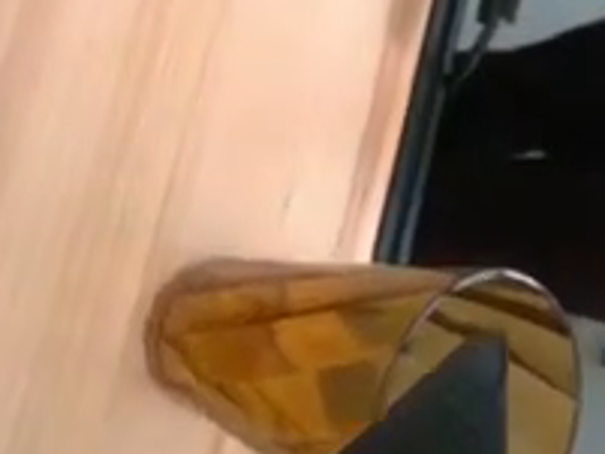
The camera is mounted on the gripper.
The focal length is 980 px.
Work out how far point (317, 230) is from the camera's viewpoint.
43.6 centimeters

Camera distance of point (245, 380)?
33.5 centimeters

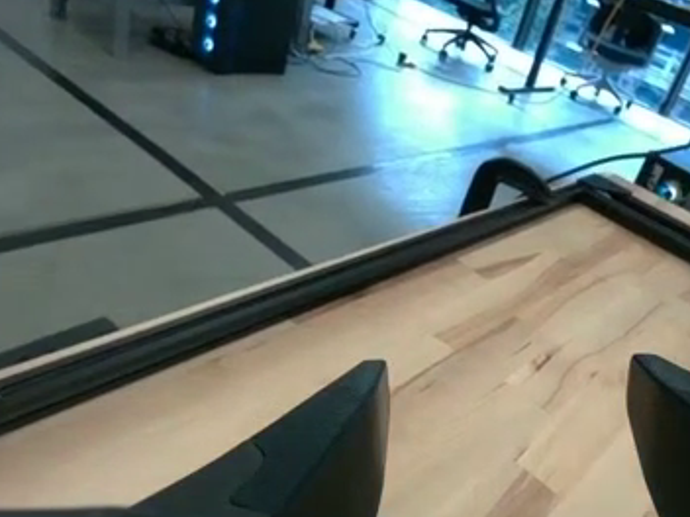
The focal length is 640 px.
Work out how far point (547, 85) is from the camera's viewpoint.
472.0 centimeters

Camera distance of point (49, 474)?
33.8 centimeters

